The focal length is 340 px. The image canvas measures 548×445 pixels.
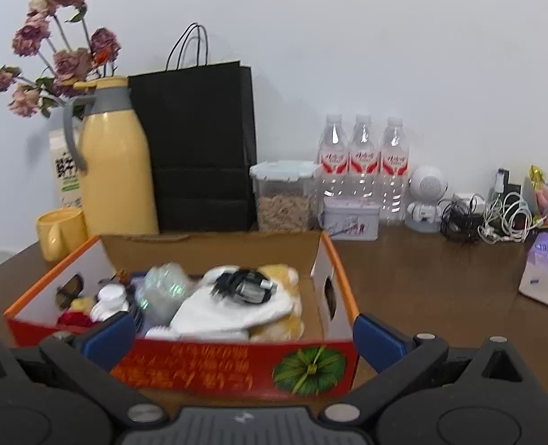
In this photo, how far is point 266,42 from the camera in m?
0.63

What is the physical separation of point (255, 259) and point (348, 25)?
0.52 metres

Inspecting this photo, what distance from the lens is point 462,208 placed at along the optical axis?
619 mm

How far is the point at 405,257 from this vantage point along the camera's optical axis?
20.92 inches

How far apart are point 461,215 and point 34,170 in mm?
1120

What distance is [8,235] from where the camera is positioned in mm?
895

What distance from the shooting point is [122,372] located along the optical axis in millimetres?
246

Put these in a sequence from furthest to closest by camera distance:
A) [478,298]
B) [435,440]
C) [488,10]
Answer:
1. [488,10]
2. [478,298]
3. [435,440]

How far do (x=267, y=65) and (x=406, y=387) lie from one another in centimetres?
69.1

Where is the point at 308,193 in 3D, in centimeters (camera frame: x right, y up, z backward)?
(6.1, 5.2, -59.7)

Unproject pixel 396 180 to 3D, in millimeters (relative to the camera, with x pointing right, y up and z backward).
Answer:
(247, 86, -641)

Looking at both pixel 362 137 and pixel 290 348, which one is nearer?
pixel 290 348

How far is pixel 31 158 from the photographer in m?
0.79

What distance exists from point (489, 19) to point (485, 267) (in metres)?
0.55

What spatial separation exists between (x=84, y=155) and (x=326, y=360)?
0.48 metres

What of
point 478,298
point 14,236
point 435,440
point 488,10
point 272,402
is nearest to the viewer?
point 435,440

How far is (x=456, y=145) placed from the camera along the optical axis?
2.126 feet

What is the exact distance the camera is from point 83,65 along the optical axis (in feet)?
1.67

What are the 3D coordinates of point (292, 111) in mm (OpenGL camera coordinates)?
(42, 233, -677)

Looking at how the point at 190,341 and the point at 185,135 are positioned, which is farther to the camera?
the point at 185,135

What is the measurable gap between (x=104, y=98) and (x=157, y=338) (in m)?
0.44

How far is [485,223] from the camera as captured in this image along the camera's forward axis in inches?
24.21

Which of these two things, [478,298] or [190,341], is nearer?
[190,341]
